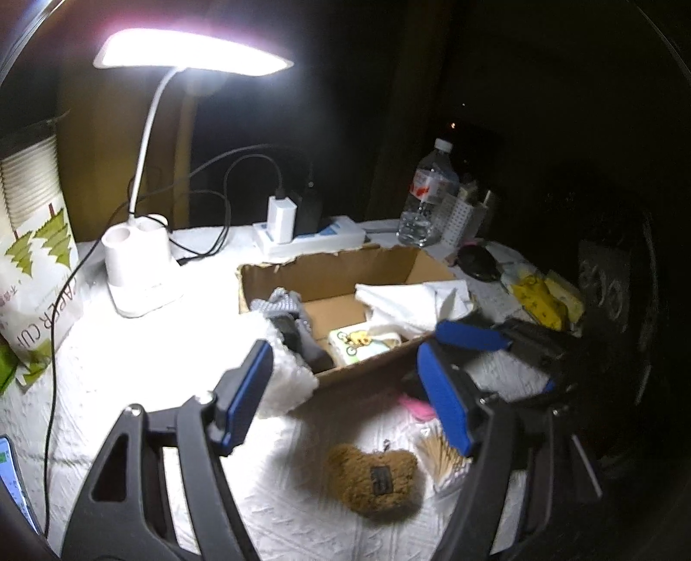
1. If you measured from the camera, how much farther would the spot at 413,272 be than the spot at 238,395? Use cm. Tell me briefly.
The spot at 413,272 sits 31.7 centimetres further back.
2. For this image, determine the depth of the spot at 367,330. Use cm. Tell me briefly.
Roughly 26.9 centimetres.
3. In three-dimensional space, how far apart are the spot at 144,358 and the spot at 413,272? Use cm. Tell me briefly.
Looks like 37.2 centimetres.
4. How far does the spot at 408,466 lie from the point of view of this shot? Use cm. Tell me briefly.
That's 16.4 centimetres.
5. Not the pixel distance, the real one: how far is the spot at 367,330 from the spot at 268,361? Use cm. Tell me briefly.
It's about 17.0 centimetres.
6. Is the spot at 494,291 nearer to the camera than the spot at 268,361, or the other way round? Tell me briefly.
That would be the spot at 268,361.
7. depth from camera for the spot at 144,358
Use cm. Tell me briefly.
It's 19.7 centimetres away.
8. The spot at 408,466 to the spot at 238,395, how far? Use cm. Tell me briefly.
They're about 16.2 centimetres apart.
